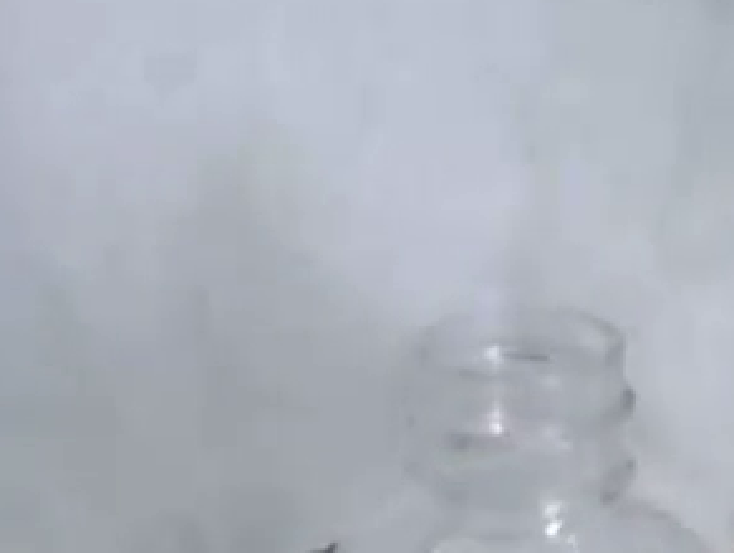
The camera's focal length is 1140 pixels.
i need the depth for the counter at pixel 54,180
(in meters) About 0.176m from the camera.
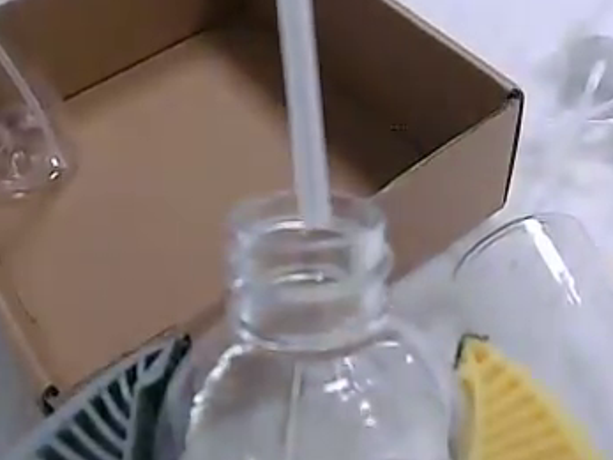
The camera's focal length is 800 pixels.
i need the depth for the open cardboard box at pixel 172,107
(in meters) About 0.314m from the camera.
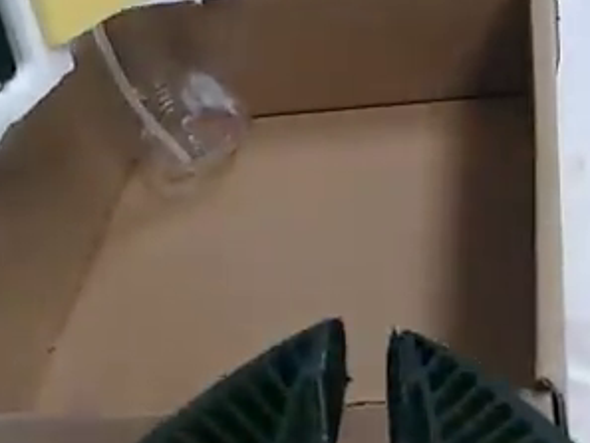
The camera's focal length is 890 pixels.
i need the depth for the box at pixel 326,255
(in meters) About 0.275m from the camera.
